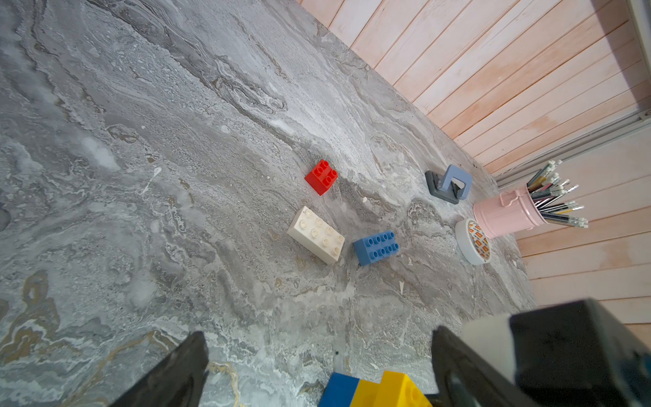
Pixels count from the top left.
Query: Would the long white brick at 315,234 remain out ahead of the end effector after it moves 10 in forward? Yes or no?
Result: No
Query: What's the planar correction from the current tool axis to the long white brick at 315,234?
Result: Left 0.2 in / down 2.1 in
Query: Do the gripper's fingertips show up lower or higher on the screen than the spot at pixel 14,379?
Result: Higher
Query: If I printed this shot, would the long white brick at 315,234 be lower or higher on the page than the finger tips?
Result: Higher
